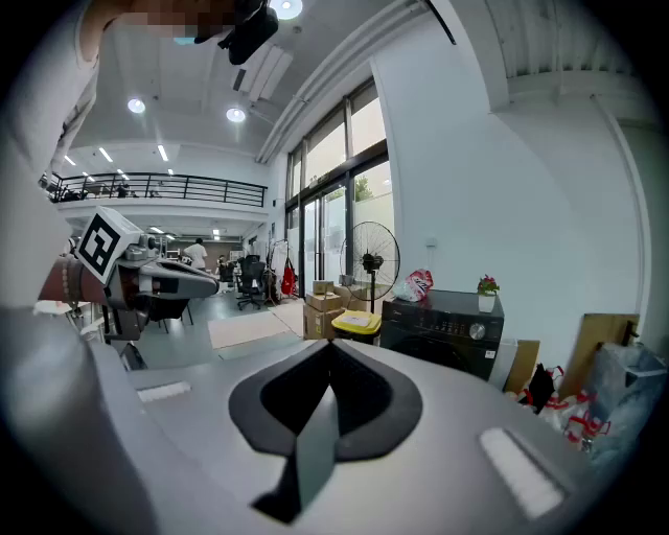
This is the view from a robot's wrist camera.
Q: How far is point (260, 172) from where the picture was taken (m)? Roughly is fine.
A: Point (260, 172) sits about 4.73 metres away.
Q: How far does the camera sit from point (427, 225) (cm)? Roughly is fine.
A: About 129 centimetres.
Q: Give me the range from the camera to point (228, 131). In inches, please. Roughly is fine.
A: Depth: 130 inches.
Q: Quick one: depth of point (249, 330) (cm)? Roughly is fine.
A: About 204 centimetres from the camera.
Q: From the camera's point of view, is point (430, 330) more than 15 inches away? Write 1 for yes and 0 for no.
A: 1
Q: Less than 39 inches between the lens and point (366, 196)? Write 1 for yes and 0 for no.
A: 0
